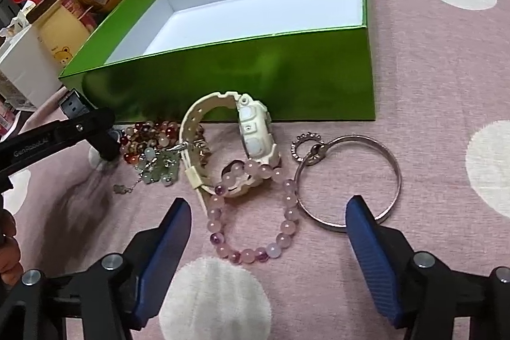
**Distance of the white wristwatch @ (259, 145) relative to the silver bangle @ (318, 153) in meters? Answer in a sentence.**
My estimate is 0.040 m.

